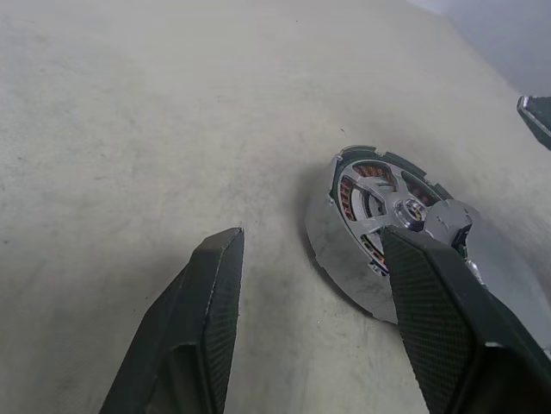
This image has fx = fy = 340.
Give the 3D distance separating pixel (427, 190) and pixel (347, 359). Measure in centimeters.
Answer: Estimated: 10.2 centimeters.
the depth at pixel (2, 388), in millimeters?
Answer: Roughly 81 millimeters from the viewpoint.
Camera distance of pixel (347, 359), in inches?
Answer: Maybe 4.9 inches.
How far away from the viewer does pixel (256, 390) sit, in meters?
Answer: Approximately 0.105 meters.
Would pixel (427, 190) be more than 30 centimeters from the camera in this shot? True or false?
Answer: false
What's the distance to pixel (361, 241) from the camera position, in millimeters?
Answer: 131 millimeters from the camera.
